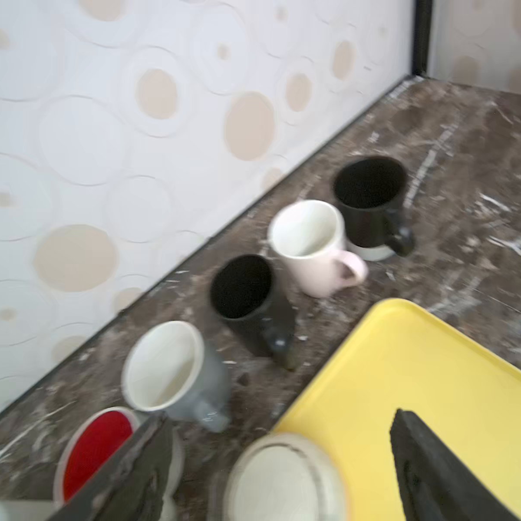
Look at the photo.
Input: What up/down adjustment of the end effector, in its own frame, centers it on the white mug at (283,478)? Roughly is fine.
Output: 13 centimeters down
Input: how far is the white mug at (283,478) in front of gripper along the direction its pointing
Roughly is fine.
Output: approx. 6 centimeters
